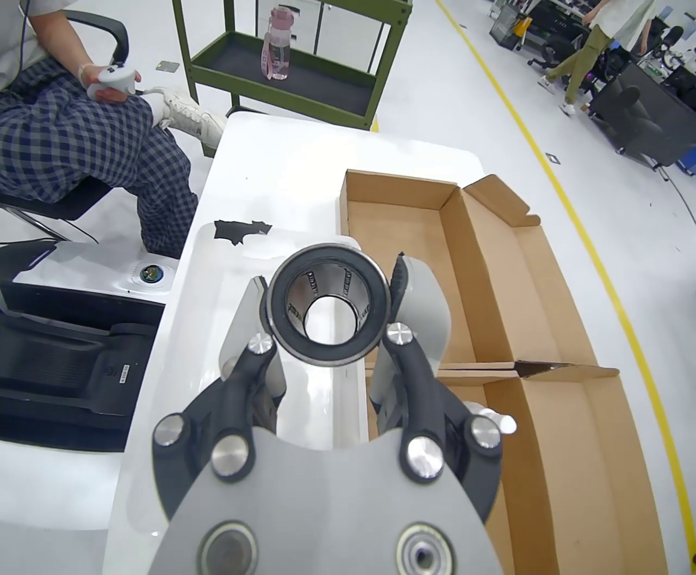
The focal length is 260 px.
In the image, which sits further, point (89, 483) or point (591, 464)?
point (89, 483)

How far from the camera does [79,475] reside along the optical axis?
42.5cm

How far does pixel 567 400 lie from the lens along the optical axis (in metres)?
0.350

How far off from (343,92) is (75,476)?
4.292 ft

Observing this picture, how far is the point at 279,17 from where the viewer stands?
0.819 m

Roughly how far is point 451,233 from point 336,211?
0.213m

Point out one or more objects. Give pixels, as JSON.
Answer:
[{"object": "bearing sleeve", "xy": [329, 358]}]

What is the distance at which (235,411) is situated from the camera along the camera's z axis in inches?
2.63

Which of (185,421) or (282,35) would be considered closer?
(185,421)

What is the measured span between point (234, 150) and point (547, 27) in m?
4.868

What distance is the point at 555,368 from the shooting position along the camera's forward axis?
29.6 centimetres

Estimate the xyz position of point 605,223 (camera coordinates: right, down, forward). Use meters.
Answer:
(1.884, -0.372, 1.685)

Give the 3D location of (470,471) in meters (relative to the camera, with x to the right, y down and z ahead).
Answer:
(0.032, 0.047, 0.060)

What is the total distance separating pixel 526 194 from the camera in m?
1.632

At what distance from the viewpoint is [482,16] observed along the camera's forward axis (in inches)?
140.02

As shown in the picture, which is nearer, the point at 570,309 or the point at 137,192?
the point at 570,309

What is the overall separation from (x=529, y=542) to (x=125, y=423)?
0.738 meters

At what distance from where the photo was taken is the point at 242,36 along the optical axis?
3.250 feet
